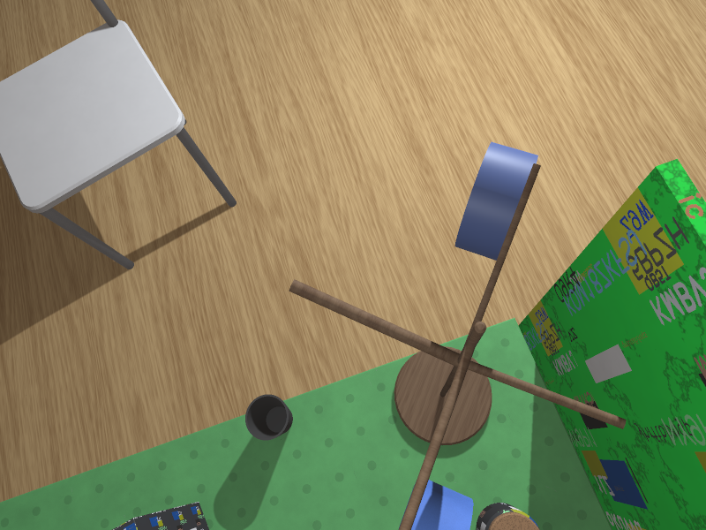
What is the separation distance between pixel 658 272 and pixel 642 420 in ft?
0.79

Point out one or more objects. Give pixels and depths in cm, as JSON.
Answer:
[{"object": "cup", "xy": [268, 417], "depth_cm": 86.3}]

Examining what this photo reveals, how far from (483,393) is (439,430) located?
0.47m

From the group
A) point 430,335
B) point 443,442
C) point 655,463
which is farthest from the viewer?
point 430,335

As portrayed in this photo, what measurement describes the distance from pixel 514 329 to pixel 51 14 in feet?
7.18

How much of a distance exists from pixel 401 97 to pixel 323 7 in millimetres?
498

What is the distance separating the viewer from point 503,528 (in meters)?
0.68

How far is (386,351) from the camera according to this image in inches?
59.84

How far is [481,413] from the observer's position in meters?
0.82

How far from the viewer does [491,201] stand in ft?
1.64

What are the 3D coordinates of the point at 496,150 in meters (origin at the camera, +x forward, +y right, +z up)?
(0.518, 0.140, 0.112)

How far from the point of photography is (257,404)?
2.671ft

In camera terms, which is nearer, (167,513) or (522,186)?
(522,186)

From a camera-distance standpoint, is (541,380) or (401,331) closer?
(401,331)

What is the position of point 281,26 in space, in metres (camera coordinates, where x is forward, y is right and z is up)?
(1.948, -0.261, 0.874)

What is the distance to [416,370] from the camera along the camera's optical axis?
853 millimetres

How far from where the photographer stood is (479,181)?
0.50 m

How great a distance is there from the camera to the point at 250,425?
31.40 inches
